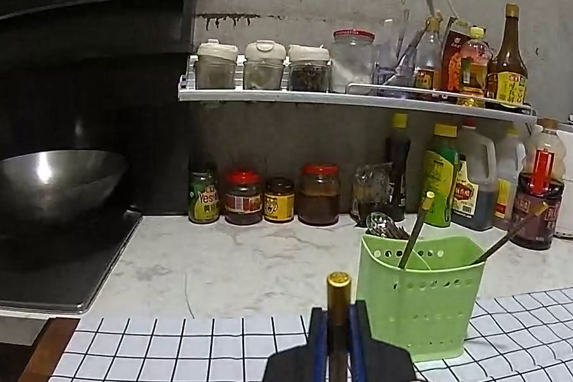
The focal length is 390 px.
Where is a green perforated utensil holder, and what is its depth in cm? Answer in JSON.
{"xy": [420, 305], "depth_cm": 42.2}
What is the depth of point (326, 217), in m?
0.870
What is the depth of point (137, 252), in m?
0.671
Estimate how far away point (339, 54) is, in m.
0.748
